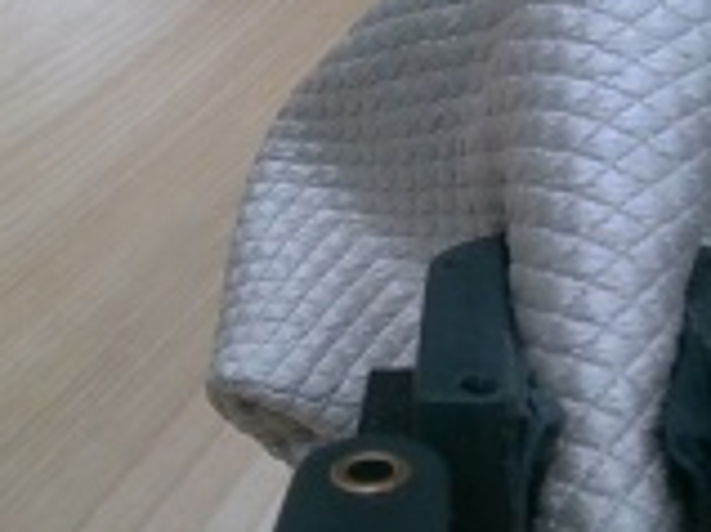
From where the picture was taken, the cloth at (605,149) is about 7.8 cm away.
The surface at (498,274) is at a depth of 8.9 cm.
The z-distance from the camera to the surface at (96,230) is 25.3 cm.
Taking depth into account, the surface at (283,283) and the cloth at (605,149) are 4.4 cm apart.
